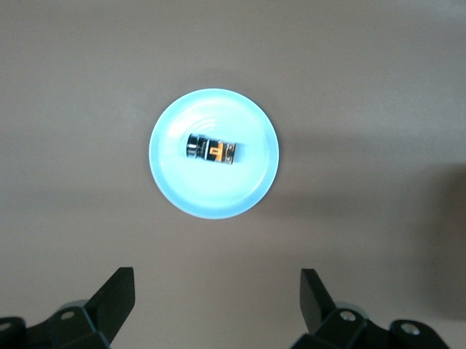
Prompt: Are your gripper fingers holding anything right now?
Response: No, your gripper fingers are open and empty.

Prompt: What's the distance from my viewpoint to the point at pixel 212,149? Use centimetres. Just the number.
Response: 38.4

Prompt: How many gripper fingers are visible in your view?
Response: Two fingers.

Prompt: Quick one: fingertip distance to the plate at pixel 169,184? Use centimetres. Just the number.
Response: 27.3

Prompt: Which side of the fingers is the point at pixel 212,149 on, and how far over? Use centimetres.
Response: left: 2.1

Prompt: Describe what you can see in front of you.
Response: A round, light blue plate sits on a plain grey surface, with a small black and orange cylinder that looks like a battery lying on it. Two black gripper fingers reach in from the bottom corners, and a soft shadow falls on the right side.

